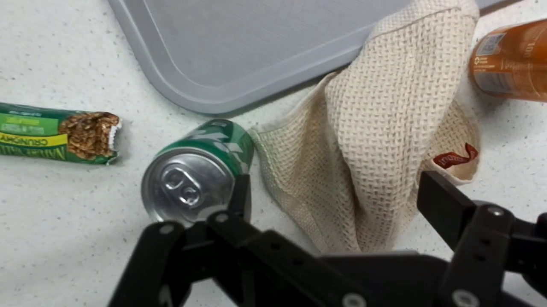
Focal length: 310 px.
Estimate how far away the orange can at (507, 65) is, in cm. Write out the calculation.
Real size ≈ 5.3 cm
Opposite edges: (507, 26), (507, 98)
Apparent size = 98 − 26 = 72 px
Distance from the camera = focal length × real size ÷ apparent size = 310 × 5.3 ÷ 72 = 22.8 cm
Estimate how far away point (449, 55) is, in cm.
19.3
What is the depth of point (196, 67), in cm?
25.5
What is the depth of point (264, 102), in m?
0.27
